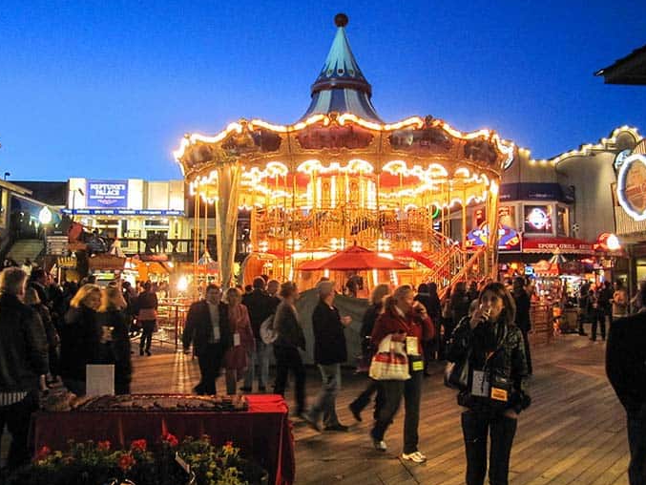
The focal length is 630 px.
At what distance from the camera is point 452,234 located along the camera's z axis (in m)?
45.3

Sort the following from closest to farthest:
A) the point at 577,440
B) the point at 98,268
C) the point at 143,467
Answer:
the point at 143,467 < the point at 577,440 < the point at 98,268

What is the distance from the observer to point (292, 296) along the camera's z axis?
7414 mm

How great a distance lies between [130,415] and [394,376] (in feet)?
7.99

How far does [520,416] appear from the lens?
25.3 ft

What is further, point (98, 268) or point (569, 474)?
point (98, 268)

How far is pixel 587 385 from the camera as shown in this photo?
10.2 m

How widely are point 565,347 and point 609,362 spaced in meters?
13.5

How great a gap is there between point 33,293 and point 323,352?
10.4ft

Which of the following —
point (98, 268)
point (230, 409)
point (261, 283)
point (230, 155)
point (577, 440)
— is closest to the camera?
point (230, 409)

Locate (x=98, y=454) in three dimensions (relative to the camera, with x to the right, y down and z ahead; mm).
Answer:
(-1293, 1223, 3601)

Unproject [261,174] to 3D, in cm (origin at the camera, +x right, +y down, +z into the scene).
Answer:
(-193, -215, 1969)

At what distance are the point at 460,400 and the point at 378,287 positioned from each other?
317 cm

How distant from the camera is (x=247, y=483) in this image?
12.1 feet

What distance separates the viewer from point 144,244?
49.9 meters

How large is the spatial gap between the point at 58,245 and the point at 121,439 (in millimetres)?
14621

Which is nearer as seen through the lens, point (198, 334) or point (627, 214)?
point (198, 334)

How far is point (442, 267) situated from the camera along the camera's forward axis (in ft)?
57.4

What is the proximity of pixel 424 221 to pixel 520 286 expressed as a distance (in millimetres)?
7989

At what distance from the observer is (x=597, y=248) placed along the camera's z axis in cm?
2917

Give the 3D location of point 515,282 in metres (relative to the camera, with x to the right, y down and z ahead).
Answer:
(3.43, 0.70, 11.27)

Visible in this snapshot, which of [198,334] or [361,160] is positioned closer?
[198,334]

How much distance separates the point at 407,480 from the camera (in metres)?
5.17
